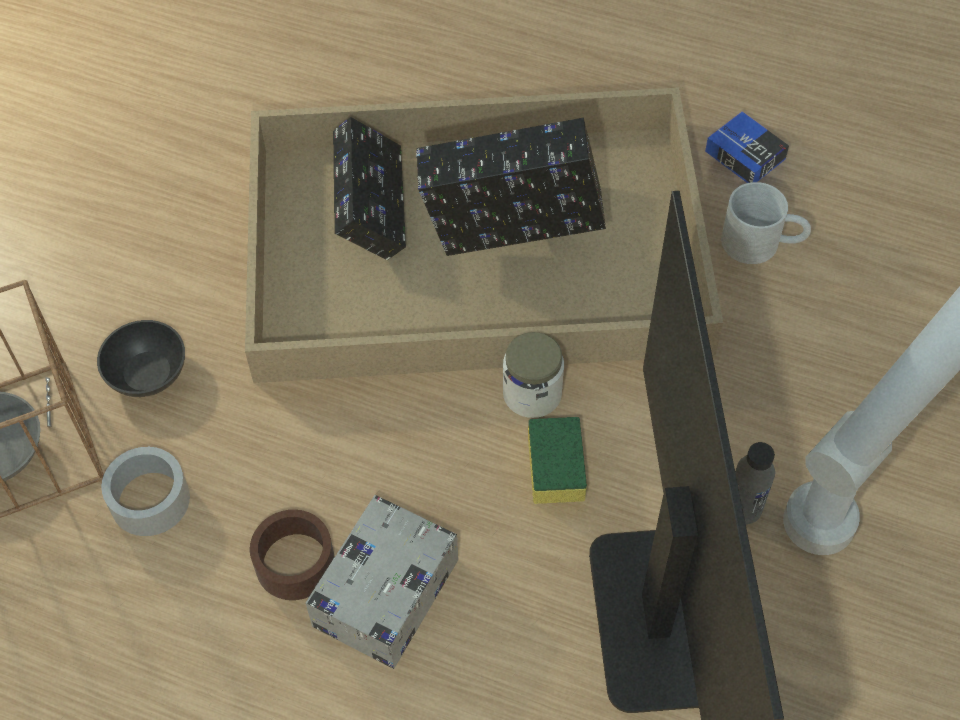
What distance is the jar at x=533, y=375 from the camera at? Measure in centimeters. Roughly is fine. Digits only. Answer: 175
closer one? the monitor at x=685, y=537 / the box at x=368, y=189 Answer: monitor
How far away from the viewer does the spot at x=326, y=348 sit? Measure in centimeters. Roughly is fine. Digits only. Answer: 180
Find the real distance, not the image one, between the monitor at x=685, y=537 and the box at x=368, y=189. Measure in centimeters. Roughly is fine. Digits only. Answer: 73
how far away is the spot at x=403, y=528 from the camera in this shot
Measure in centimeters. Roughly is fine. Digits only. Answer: 166
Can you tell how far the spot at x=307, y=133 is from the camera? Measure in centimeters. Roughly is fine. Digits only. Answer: 204
